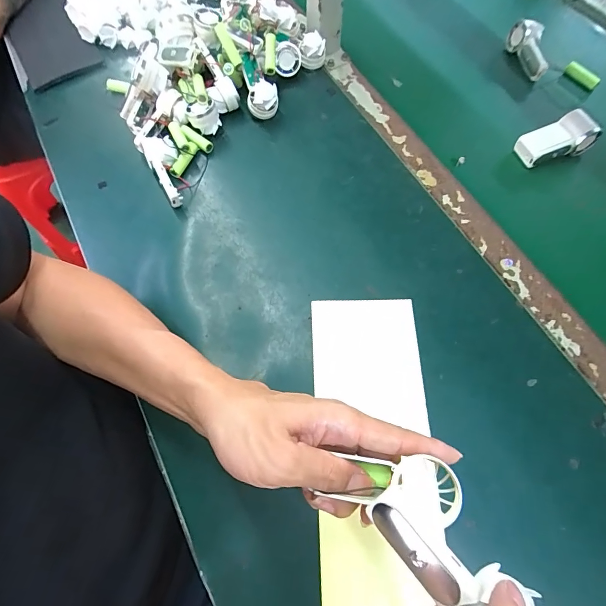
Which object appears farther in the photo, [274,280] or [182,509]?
[274,280]

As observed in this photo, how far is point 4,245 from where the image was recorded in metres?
0.272

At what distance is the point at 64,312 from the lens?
12.24 inches

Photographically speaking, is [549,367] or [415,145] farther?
[415,145]

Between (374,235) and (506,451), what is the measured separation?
0.859ft

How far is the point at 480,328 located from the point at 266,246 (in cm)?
25.6

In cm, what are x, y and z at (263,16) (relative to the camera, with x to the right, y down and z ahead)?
(-6.0, -43.2, 54.4)

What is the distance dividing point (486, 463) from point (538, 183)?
35.7 cm

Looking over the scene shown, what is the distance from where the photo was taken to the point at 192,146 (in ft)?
1.572

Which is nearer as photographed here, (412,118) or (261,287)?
(261,287)

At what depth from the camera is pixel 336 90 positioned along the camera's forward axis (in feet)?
1.797

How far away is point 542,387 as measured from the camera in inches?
14.08

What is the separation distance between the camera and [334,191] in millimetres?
464

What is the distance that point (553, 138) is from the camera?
17.87 inches

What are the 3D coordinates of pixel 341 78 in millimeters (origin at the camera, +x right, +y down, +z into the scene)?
(58, -343, 552)

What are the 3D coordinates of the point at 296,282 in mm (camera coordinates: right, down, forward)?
(-8, -23, 411)

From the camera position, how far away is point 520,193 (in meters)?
0.474

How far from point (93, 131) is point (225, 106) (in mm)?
194

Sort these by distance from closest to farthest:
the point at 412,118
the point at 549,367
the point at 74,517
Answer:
1. the point at 74,517
2. the point at 549,367
3. the point at 412,118

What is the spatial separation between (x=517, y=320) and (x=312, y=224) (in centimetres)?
25.4

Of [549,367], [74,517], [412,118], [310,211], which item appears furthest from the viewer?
[412,118]

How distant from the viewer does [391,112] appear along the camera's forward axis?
0.507 metres

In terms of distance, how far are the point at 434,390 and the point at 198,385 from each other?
0.784 ft
